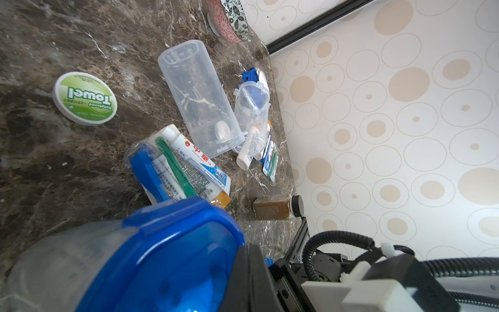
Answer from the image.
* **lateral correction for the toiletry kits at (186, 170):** left
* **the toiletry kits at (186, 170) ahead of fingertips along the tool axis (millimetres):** 112
